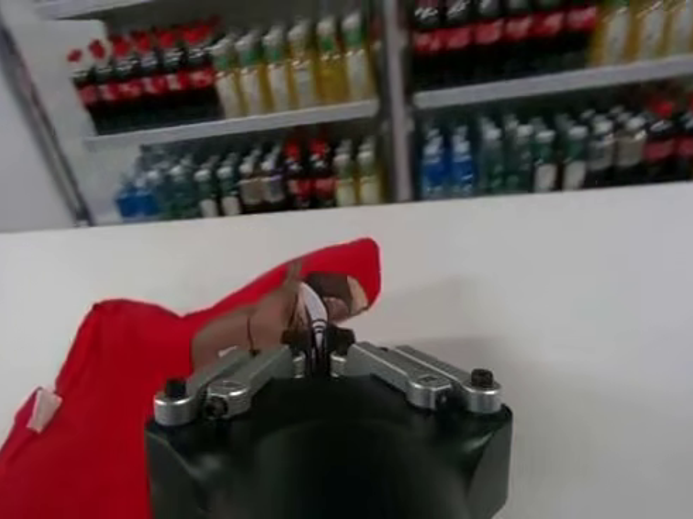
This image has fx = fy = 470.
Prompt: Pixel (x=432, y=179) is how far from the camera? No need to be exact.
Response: Close to 134 cm.

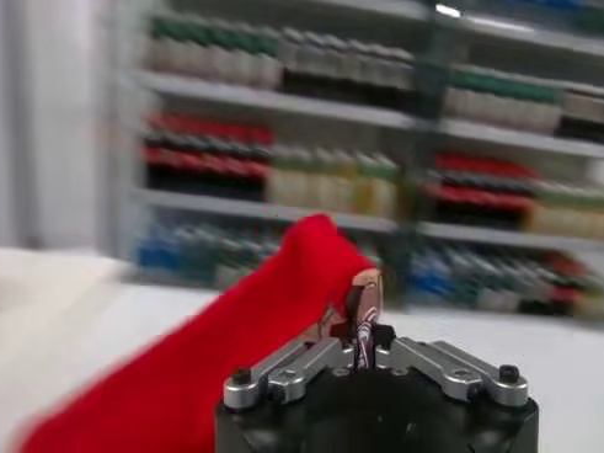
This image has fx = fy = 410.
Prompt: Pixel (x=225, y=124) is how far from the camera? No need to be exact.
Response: Close to 145 cm.

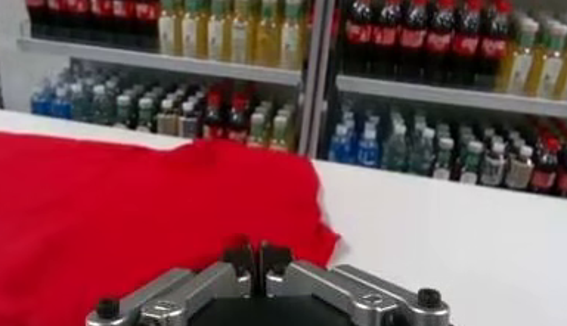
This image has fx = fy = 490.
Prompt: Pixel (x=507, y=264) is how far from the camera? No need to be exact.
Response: Close to 45 cm.

